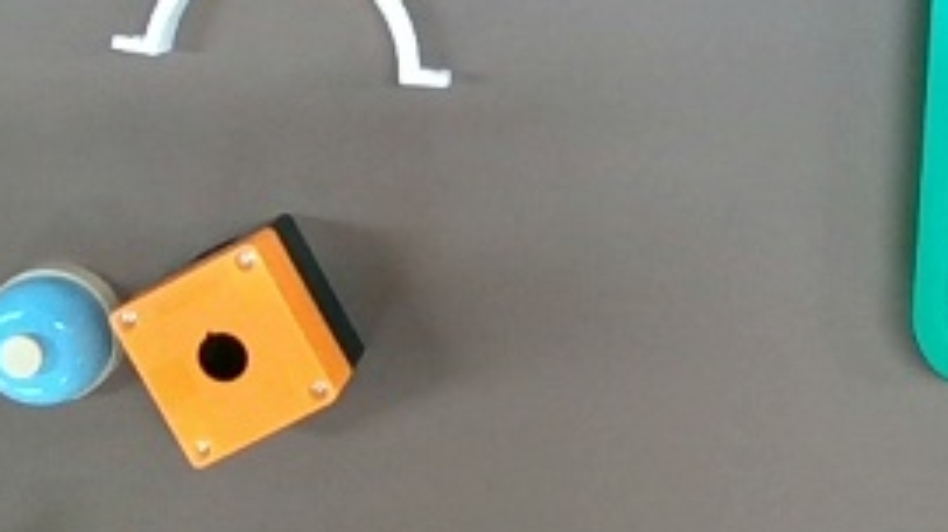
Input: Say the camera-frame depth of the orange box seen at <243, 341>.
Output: 573 mm
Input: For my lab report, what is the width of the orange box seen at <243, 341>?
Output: 86 mm
